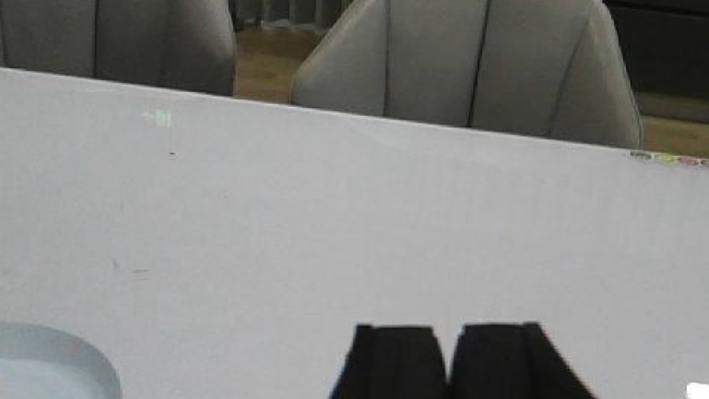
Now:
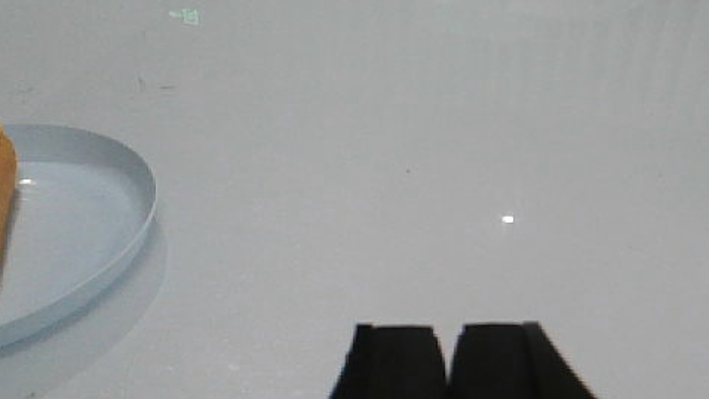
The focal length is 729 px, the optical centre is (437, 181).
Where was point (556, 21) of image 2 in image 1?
[515, 199]
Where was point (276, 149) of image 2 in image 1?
[242, 344]
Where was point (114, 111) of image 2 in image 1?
[87, 299]
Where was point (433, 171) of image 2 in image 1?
hidden
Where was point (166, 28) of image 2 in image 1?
[144, 202]
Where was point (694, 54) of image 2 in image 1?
[641, 240]
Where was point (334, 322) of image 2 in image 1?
out of view
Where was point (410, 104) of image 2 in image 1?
[373, 293]
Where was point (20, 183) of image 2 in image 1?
out of view
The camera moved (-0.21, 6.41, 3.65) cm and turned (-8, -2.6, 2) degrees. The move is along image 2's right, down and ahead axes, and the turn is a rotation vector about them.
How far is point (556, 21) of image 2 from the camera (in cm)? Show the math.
In image 1: (515, 199)
Lens distortion: small
With the camera's turn undone = (515, 199) rotated by (8, 2.6, -2) degrees = (548, 93)
Shift in y = 93 - 21 = 72 px
Pixels from centre = 93 - 181 = -88 px
Depth = (focal length · move down - pixels from centre · move ahead) / shift = (729 · 6.41 - (-88) · 3.65) / 72 = (4672.89 - (-321.2)) / 72 = 4994.09 / 72 = 69.4 cm
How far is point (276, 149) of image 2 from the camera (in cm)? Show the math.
In image 1: (242, 344)
Lens distortion: small
With the camera's turn undone = (242, 344) rotated by (8, 2.6, -2) degrees = (285, 244)
Shift in y = 244 - 149 = 95 px
Pixels from centre = 244 - 181 = 63 px
Depth = (focal length · move down - pixels from centre · move ahead) / shift = (729 · 6.41 - 63 · 3.65) / 95 = (4672.89 - 229.95) / 95 = 4442.94 / 95 = 46.8 cm
